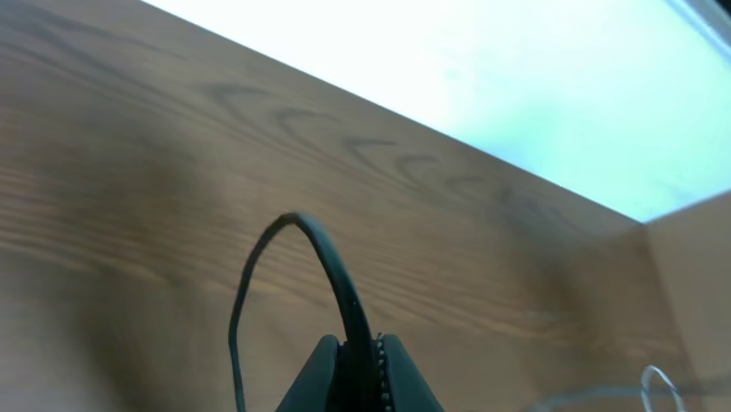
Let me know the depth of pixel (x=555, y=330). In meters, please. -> 0.703 meters.
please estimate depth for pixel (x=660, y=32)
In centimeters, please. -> 58.0 centimeters.
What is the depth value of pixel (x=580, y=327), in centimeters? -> 74.7 centimeters.
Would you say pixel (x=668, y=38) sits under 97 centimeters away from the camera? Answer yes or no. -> Yes.
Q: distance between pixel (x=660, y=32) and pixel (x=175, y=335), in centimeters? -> 72.5 centimeters.
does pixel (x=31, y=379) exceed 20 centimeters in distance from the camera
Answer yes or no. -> Yes.
